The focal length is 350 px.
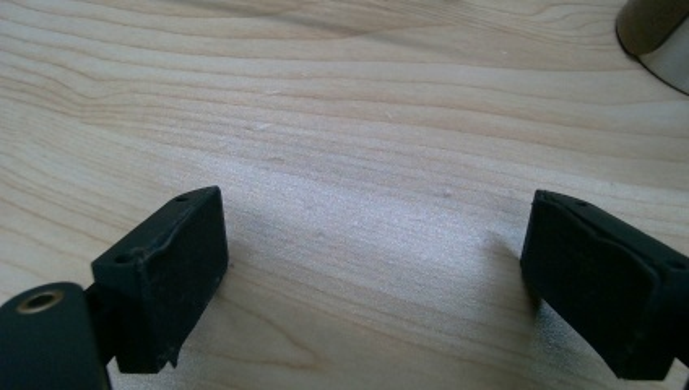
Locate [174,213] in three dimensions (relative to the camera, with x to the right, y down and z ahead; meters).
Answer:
(-0.035, 0.004, 0.073)

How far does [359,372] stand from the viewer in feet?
0.288

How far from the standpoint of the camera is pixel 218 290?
9.7cm

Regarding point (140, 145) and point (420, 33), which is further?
point (420, 33)

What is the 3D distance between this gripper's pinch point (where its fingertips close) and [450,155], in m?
0.033

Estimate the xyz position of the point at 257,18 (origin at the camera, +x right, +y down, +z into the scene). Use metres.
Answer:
(-0.036, -0.073, 0.145)

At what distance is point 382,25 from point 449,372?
0.416 ft

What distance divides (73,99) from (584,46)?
7.64 inches

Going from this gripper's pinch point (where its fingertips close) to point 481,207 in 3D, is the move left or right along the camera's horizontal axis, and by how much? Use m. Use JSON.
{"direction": "right", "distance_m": 0.033}

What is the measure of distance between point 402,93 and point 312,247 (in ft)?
0.213

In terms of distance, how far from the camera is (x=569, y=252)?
7.4 centimetres

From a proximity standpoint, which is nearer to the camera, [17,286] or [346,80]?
[17,286]

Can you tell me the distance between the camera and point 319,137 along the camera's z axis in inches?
4.68

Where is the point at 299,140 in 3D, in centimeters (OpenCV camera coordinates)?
(-1.5, -1.8, 11.8)

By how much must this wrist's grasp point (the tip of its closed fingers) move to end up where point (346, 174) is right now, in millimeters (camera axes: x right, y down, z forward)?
(-8, -13, 0)

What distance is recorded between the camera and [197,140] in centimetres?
11.8

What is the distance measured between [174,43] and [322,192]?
0.089m

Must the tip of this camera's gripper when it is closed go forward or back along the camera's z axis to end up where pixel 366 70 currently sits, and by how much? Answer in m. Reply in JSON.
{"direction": "forward", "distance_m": 0.020}

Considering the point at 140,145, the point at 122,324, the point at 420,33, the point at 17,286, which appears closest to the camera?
the point at 122,324

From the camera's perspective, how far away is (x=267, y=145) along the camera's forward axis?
11.7 centimetres

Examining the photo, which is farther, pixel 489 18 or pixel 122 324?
pixel 489 18

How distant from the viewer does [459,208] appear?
0.352ft

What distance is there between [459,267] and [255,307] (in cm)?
5.7

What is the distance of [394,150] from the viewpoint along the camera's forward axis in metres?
0.116

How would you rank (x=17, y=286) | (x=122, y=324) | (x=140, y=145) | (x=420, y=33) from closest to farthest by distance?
(x=122, y=324) < (x=17, y=286) < (x=140, y=145) < (x=420, y=33)

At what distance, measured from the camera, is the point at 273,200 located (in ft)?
0.356

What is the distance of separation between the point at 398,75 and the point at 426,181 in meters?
0.045
